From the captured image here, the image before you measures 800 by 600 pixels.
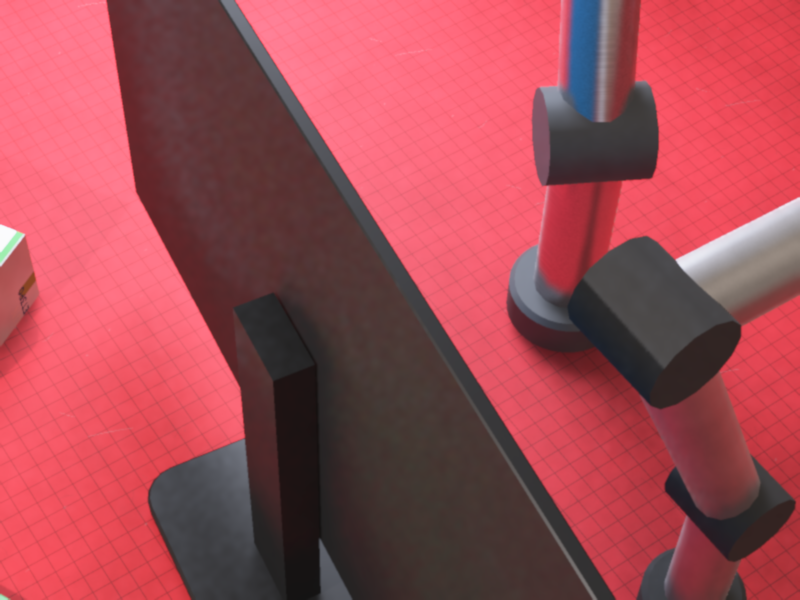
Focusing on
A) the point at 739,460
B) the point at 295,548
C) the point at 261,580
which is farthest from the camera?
the point at 261,580

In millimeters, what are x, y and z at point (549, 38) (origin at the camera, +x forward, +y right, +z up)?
(1452, 132, 232)

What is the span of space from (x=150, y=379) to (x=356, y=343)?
450mm

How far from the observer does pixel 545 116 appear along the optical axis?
1.086 metres

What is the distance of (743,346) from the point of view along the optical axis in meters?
1.254

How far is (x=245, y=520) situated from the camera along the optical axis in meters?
1.140

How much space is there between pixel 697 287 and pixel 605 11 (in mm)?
358

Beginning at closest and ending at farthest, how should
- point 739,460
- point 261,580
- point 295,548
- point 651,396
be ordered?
point 651,396 < point 739,460 < point 295,548 < point 261,580

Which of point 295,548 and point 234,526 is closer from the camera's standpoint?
point 295,548

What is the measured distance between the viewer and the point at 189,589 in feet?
3.635

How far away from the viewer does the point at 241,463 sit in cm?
116.8

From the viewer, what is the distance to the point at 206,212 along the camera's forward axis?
1020mm

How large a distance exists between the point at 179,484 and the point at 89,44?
0.463 metres

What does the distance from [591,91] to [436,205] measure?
28.6 cm

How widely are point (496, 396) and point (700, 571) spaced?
245 mm

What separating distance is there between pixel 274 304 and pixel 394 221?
0.414m

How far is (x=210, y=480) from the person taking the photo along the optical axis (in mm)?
1159

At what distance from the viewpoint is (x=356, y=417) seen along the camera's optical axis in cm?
85.6

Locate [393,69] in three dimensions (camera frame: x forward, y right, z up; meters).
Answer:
(1.424, -0.006, 0.200)

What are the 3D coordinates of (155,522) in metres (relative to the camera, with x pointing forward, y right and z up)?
(1.143, -0.170, -0.155)

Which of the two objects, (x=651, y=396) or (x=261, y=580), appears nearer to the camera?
(x=651, y=396)

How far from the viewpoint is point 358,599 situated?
1.011 metres
